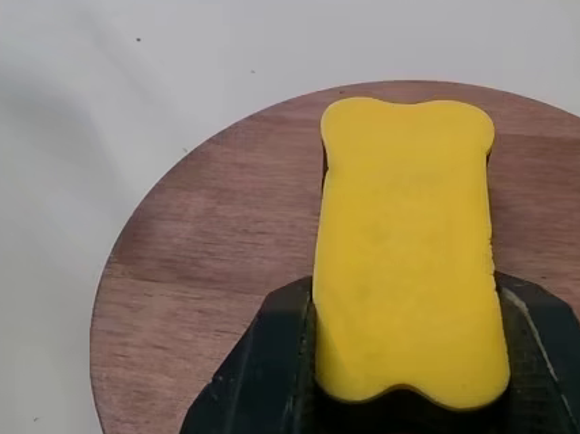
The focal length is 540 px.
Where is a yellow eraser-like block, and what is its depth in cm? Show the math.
Position in the image: (406, 300)
Opposite edges: (315, 256), (490, 250)
Span in the image = √((490 - 315)² + (256 - 250)²) = 175 px
Actual span ≈ 3.0 cm
Depth = focal length × actual span / span in the image = 540 × 3.0 / 175 = 9.3 cm
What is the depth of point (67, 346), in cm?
11.5
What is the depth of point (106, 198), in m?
0.144
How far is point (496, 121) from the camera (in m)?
0.143
